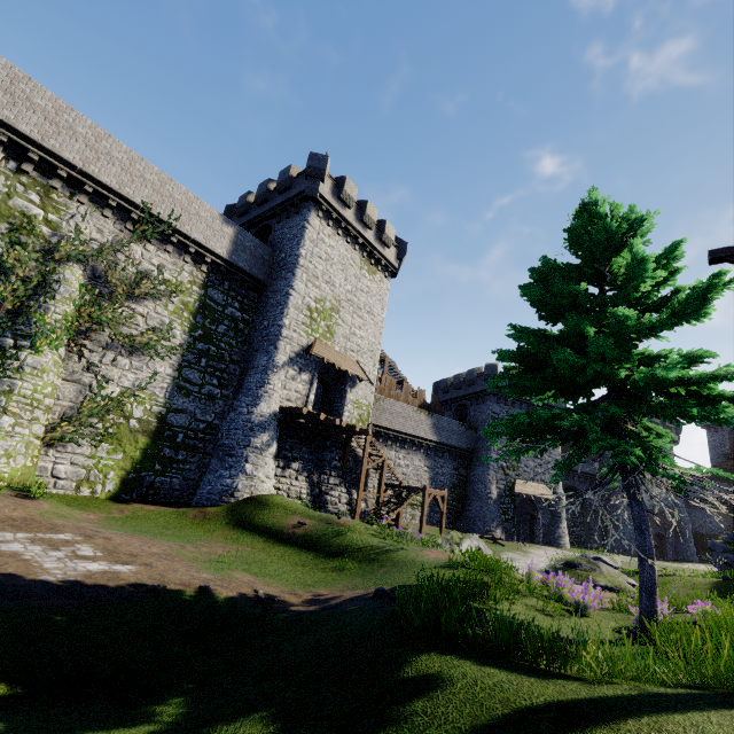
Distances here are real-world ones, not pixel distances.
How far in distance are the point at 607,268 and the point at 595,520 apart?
4656cm

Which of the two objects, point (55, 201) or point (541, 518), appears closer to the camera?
point (55, 201)

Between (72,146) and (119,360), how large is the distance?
971 centimetres

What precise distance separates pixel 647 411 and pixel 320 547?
1106 centimetres

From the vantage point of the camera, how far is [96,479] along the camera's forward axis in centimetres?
1652

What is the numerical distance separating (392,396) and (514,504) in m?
16.6

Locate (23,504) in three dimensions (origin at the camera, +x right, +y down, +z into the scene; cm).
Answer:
(-1061, 423, 1134)

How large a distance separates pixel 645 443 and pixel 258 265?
874 inches

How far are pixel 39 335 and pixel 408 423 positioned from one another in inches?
1016

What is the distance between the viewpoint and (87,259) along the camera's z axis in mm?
16906

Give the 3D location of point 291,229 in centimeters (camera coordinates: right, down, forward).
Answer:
(-505, -921, 2466)

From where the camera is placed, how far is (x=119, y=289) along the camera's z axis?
17.5 m

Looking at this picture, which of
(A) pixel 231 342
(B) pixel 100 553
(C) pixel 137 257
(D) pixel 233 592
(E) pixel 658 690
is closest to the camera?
(E) pixel 658 690

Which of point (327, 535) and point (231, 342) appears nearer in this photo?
point (327, 535)

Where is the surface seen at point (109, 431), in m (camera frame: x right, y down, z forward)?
(-11.95, 3.01, 17.03)

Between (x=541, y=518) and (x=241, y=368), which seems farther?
(x=541, y=518)

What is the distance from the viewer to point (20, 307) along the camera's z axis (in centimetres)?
1483

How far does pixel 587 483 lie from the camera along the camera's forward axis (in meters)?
45.1

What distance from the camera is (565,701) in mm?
3305

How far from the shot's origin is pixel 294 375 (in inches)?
872

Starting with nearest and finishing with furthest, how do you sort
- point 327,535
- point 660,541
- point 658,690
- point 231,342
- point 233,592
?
1. point 658,690
2. point 233,592
3. point 327,535
4. point 231,342
5. point 660,541

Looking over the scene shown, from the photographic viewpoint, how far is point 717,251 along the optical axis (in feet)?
21.8

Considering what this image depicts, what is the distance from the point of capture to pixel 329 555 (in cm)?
1273
